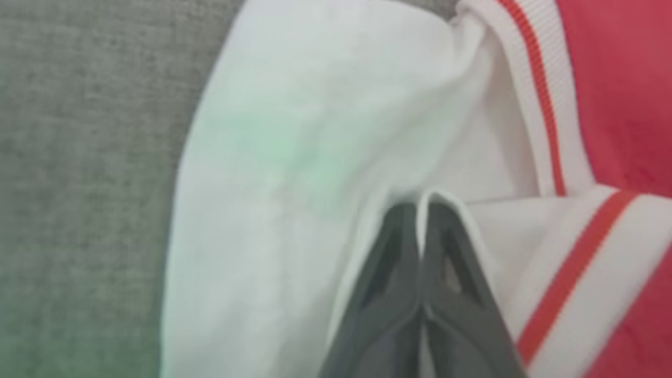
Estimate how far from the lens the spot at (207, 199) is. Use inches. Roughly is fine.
About 3 in.
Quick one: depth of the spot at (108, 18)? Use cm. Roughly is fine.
About 9 cm.
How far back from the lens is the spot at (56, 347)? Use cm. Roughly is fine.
About 8 cm.
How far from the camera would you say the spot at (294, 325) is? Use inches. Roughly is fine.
About 3 in.
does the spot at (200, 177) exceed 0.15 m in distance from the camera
No.
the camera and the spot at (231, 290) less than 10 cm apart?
Yes.
